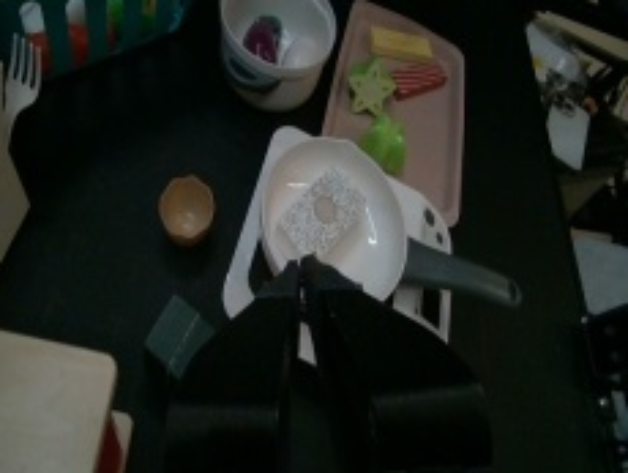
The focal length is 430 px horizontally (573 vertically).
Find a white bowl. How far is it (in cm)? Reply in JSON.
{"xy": [277, 17], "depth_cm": 47.8}
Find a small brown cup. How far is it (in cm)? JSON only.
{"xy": [187, 209], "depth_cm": 36.1}
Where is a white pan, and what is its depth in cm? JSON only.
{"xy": [394, 269], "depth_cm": 32.0}
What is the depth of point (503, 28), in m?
0.60
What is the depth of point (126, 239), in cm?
35.8
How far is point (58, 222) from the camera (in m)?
0.35
